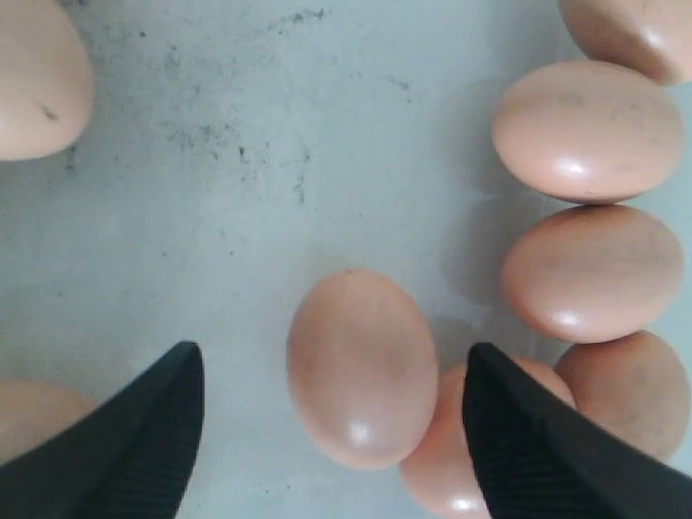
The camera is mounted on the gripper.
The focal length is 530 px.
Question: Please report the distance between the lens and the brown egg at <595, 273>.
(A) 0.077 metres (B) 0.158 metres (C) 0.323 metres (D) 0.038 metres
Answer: B

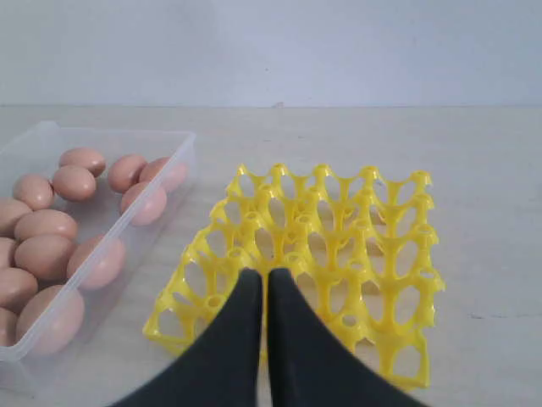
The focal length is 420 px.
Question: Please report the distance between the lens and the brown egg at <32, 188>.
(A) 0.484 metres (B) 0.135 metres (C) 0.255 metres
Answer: A

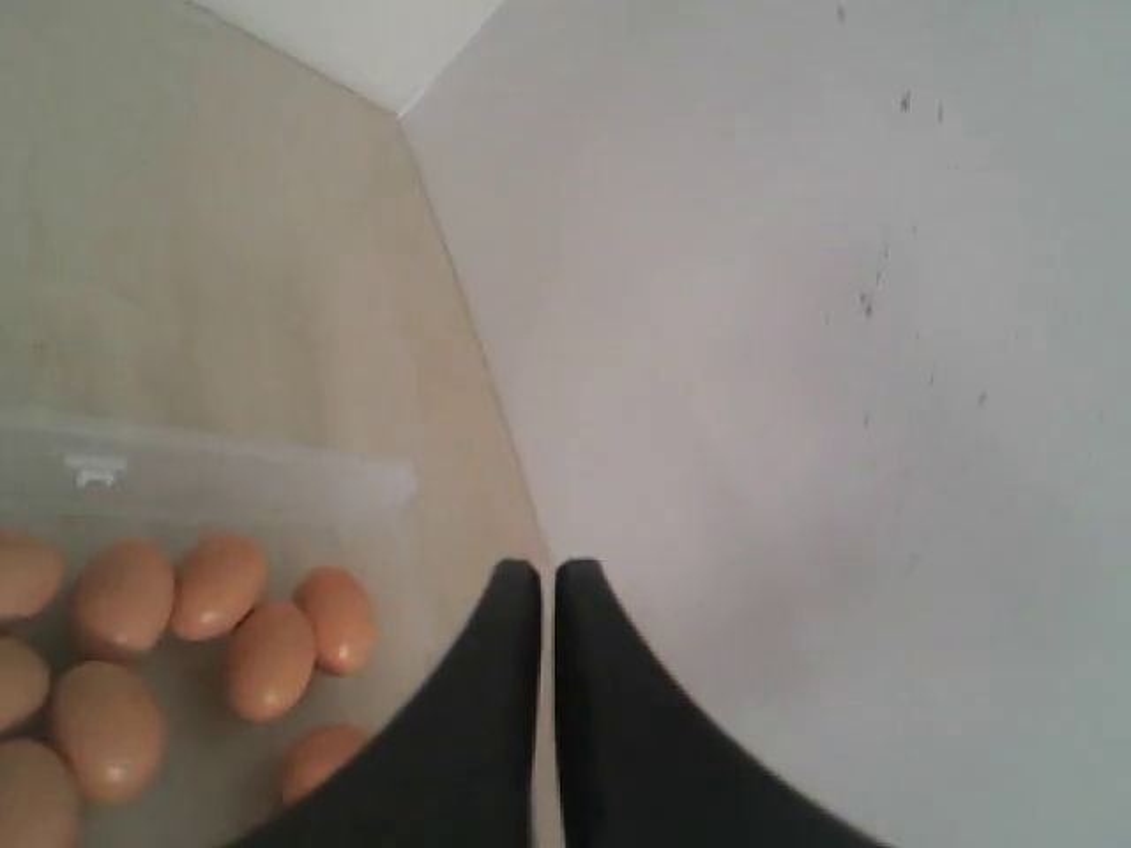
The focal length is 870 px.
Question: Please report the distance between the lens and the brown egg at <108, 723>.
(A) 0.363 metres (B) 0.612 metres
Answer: A

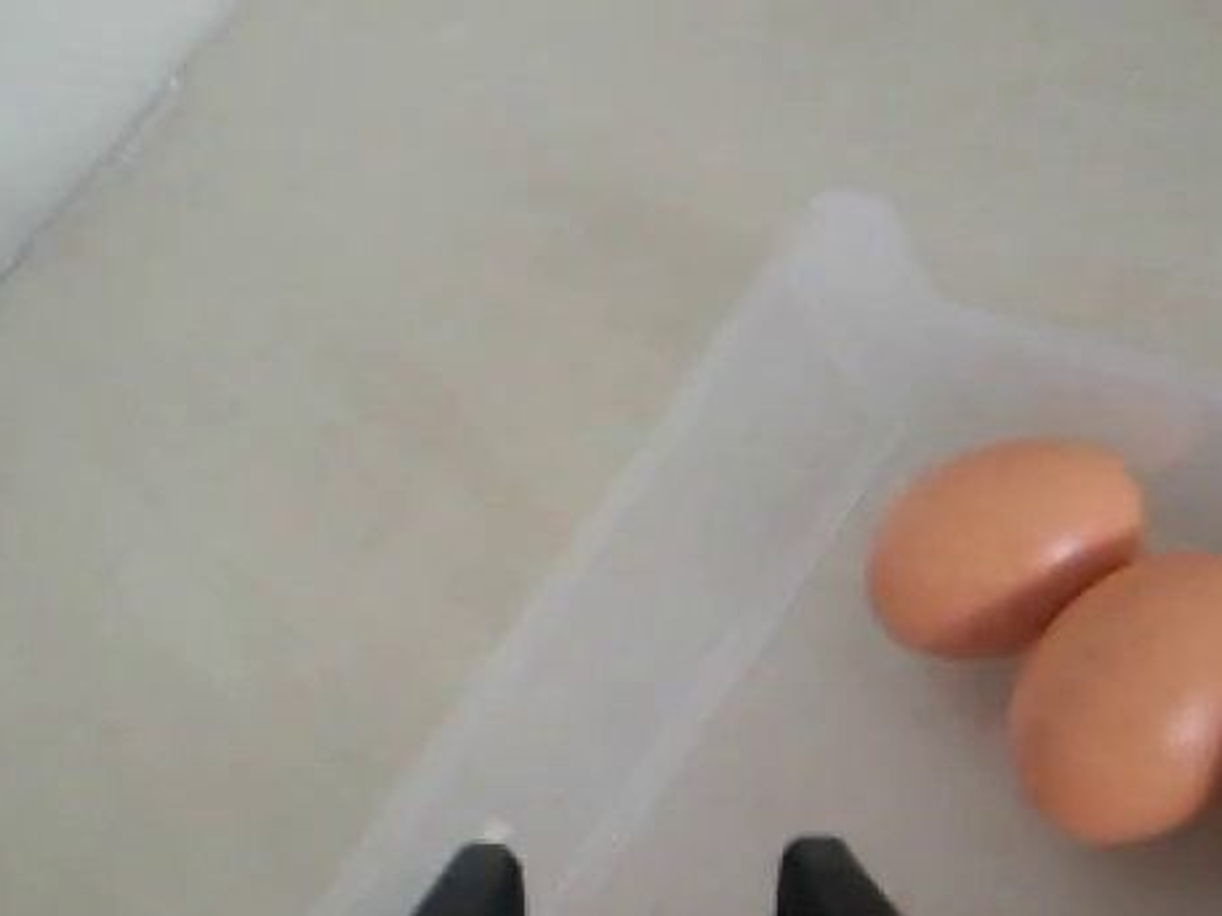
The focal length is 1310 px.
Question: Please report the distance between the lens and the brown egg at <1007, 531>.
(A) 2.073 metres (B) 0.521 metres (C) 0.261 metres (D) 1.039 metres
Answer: C

